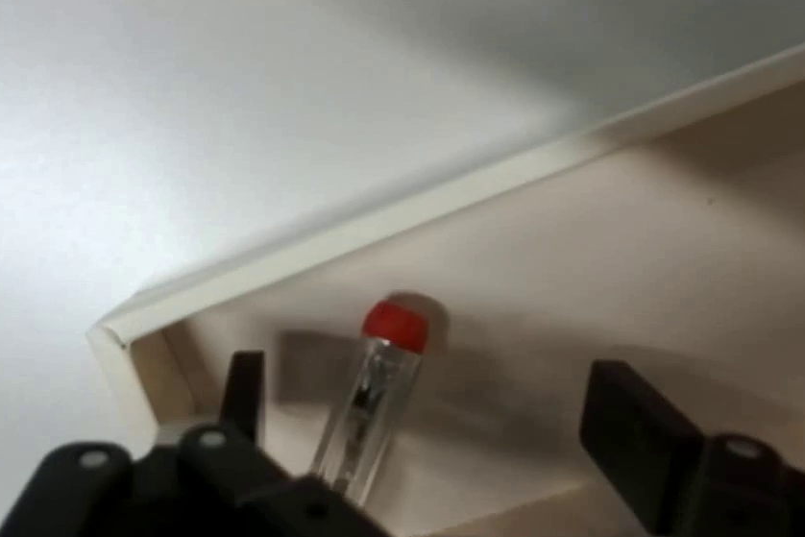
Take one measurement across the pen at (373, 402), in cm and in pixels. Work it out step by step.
Real size ≈ 1.4 cm
Opposite edges: (348, 393), (400, 412)
Size in pixels = √((400 - 348)² + (412 - 393)²) = 55 px
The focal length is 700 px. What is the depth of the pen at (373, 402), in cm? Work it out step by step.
Distance = focal length · real size / size in pixels = 700 · 1.4 / 55 = 17.8 cm
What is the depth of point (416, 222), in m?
0.17
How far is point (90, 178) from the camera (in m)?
0.17
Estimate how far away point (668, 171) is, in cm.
16.7
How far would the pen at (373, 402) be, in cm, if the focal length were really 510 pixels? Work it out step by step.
Distance = focal length · real size / size in pixels = 510 · 1.4 / 55 = 13.0 cm
